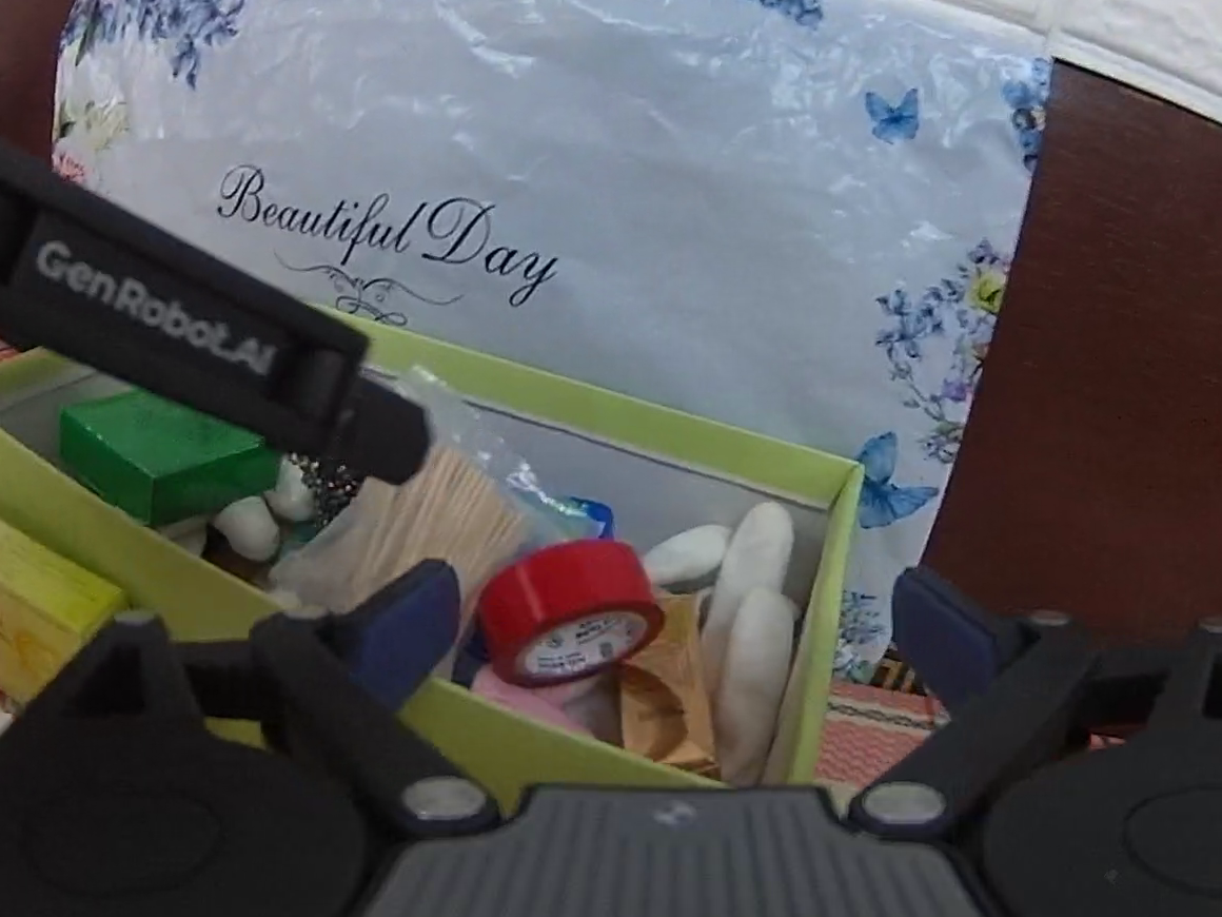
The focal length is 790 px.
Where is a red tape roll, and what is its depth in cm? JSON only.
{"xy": [567, 611], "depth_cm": 17.8}
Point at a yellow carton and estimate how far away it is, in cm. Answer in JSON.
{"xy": [28, 630], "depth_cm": 15.0}
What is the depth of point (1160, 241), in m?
0.229
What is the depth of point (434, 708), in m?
0.137
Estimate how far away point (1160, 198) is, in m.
0.225
